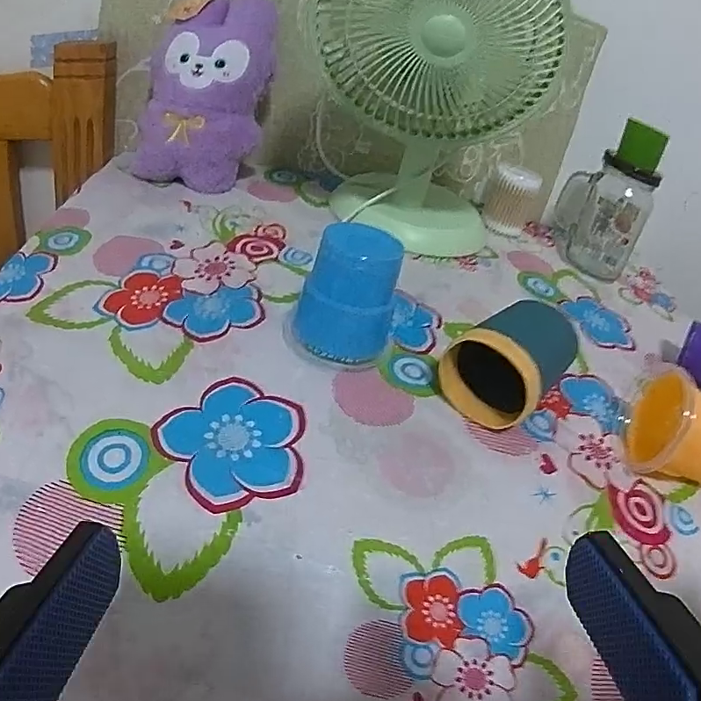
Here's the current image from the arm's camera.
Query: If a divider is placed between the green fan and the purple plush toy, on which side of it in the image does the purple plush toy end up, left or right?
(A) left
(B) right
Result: A
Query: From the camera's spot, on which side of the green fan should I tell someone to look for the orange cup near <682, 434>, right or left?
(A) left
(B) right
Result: B
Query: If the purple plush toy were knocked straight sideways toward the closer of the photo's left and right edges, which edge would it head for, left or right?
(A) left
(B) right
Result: A
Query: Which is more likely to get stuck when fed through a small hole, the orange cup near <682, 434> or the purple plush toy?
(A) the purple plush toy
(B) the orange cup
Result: A
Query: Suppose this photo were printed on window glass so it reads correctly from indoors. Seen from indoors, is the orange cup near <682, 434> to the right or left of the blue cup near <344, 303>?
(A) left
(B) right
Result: B
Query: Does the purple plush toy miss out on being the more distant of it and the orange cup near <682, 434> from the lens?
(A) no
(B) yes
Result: A
